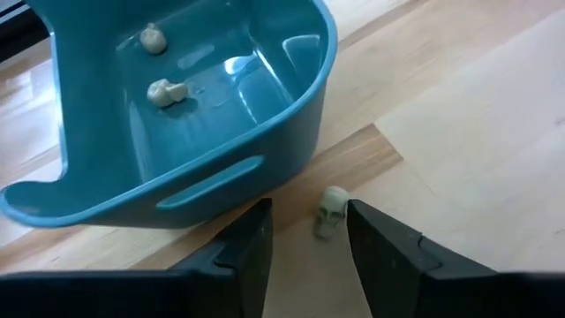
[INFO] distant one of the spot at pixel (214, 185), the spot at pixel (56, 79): the spot at pixel (56, 79)
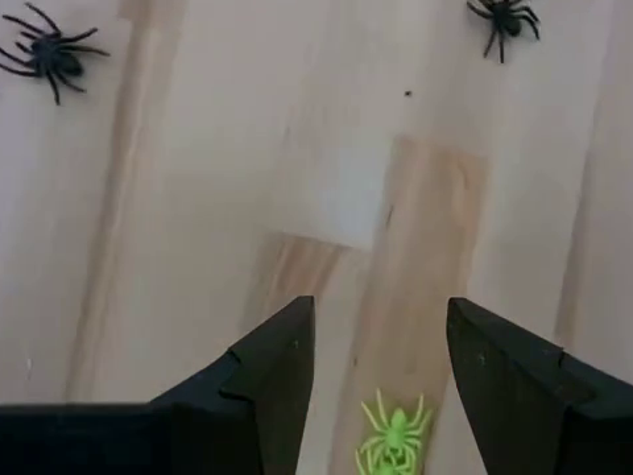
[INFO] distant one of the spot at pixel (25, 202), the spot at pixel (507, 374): the spot at pixel (25, 202)
